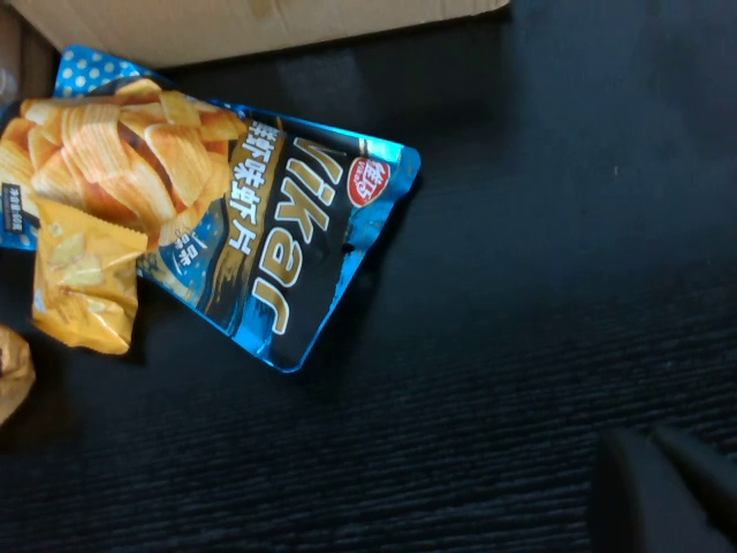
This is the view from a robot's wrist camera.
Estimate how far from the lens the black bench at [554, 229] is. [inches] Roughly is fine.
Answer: About 15in.
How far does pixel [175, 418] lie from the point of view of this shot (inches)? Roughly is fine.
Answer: About 15in.
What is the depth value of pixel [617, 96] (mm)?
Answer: About 403mm.
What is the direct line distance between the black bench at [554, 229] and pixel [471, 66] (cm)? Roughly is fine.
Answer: About 12cm.
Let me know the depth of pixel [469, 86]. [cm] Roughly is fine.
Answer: About 42cm.
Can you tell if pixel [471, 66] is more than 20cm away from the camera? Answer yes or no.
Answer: Yes.
